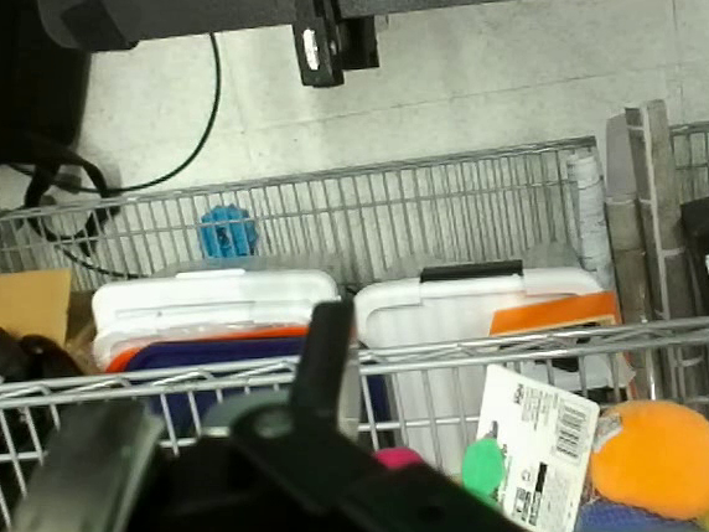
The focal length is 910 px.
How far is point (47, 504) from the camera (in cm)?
9.8
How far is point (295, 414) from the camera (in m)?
0.116
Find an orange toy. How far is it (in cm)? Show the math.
Location: (660, 459)
Opposite edges: (651, 511), (674, 405)
Span in pixels = √((674 - 651)² + (511 - 405)²) = 108 px
Actual span ≈ 6.4 cm
Depth = focal length · actual span / span in pixels = 910 · 6.4 / 108 = 53.9 cm
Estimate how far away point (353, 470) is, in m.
0.101
